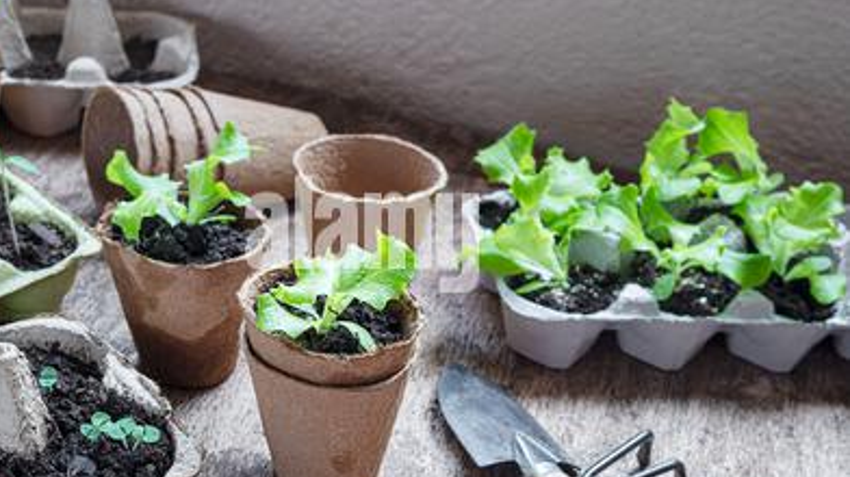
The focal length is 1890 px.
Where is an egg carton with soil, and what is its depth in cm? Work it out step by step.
Position in the image: (85, 55)
Endpoints: (5, 72), (194, 37)
Size in the image = √((194 - 5)² + (72 - 37)²) = 192 px
Actual size ≈ 12.1 cm
Depth = focal length × actual size / size in the image = 1890 × 12.1 / 192 = 119.1 cm
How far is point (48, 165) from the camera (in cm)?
114.7
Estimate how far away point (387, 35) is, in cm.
121.3
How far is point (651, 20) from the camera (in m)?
1.139
